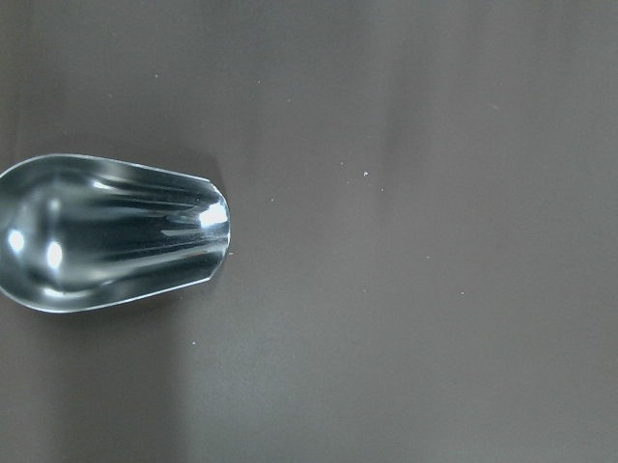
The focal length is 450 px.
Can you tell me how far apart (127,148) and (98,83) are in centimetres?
4.7

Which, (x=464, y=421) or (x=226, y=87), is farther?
(x=464, y=421)

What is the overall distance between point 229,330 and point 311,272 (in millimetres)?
74

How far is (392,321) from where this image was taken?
0.340m

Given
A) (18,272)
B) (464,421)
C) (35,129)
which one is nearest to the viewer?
(18,272)

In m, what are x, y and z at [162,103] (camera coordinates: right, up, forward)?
(-0.101, 0.087, 0.307)

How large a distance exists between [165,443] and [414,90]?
12.52 inches

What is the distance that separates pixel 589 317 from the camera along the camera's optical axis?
1.170 feet

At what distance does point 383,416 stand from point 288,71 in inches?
10.55

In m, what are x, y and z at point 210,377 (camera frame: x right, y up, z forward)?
(-0.073, -0.109, 0.329)

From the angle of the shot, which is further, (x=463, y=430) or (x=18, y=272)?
(x=463, y=430)

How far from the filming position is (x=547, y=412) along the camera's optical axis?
36.0cm

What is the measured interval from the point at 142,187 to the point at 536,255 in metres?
0.294

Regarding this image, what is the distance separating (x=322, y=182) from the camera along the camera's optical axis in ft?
1.062

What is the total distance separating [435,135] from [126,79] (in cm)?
22.1

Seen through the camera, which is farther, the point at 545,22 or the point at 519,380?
the point at 519,380

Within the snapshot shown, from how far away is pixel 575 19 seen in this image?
1.086 ft

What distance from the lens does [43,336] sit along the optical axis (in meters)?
0.314

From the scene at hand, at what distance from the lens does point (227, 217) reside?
317 mm

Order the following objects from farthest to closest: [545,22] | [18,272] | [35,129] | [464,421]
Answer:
[464,421]
[545,22]
[35,129]
[18,272]

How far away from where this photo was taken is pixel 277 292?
328 millimetres

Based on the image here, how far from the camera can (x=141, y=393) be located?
325 millimetres

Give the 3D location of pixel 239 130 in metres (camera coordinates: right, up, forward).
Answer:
(-0.049, 0.070, 0.314)
